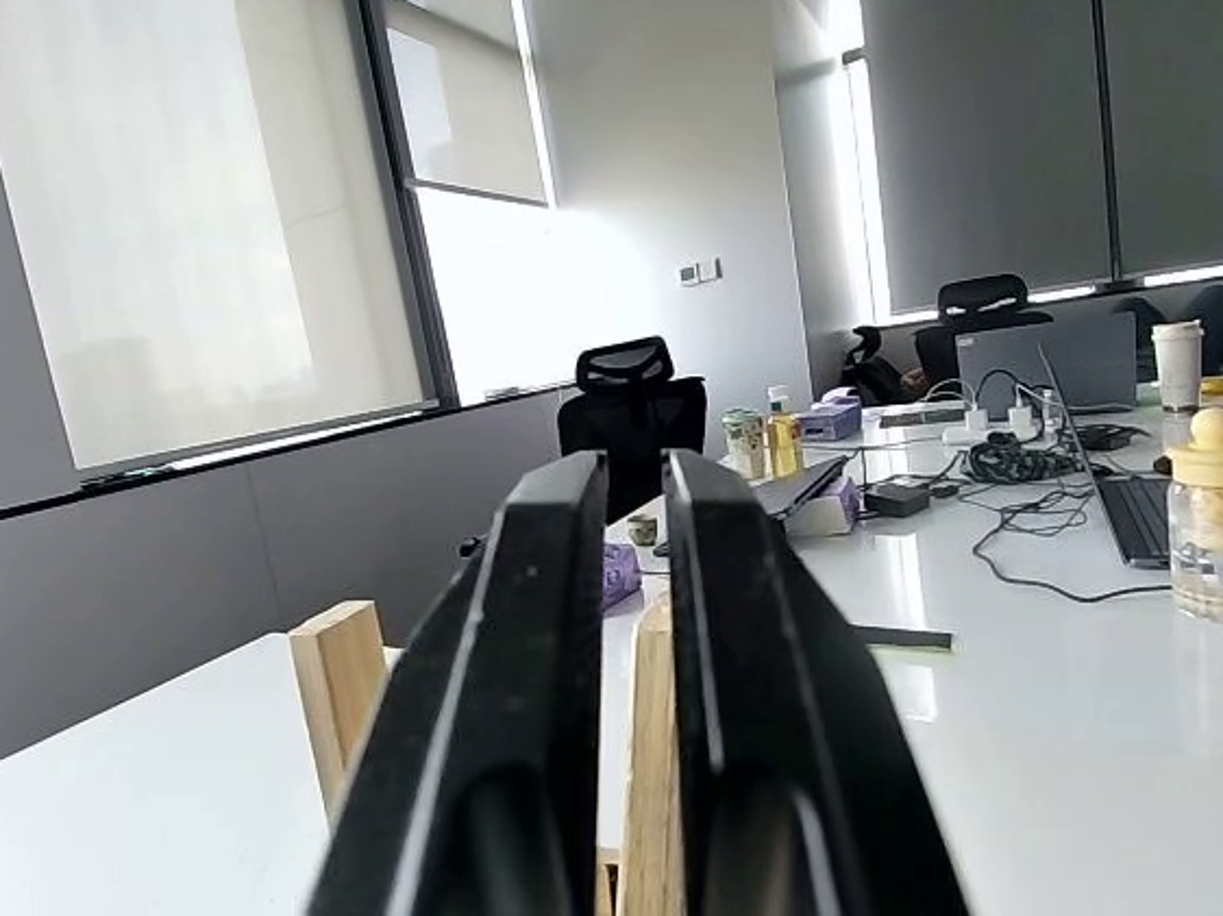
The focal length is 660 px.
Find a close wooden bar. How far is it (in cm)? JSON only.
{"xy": [338, 653], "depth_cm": 28.2}
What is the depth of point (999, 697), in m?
0.53
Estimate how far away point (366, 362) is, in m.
1.96
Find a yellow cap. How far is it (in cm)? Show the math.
Pixel: (1219, 460)
Edge pixels: (1218, 407), (1218, 486)
Apparent size = 486 - 407 = 79 px
Physical size: about 6.8 cm
Distance = focal length * physical size / apparent size = 660 * 6.8 / 79 = 56.8 cm
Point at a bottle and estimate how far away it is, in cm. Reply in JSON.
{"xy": [784, 427], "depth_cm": 130.0}
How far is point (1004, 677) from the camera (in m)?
0.56
